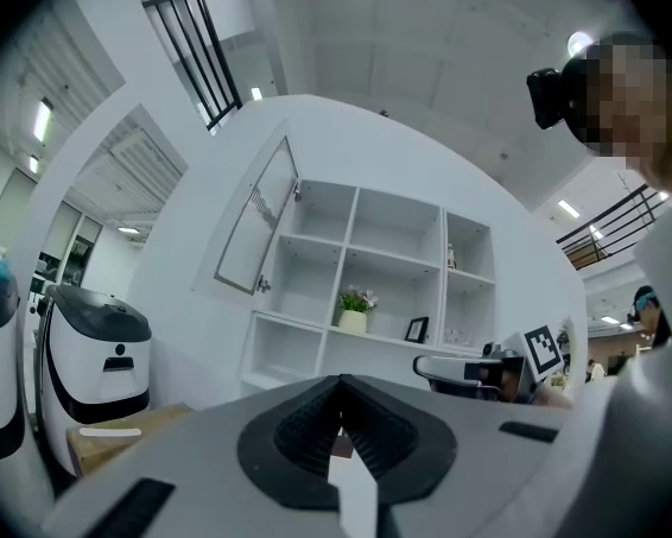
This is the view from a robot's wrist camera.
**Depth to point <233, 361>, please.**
776 mm

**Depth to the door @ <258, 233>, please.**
563 mm

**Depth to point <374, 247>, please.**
955 mm

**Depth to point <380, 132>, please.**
1356 mm

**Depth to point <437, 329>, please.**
583 mm

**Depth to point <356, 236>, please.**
975 mm

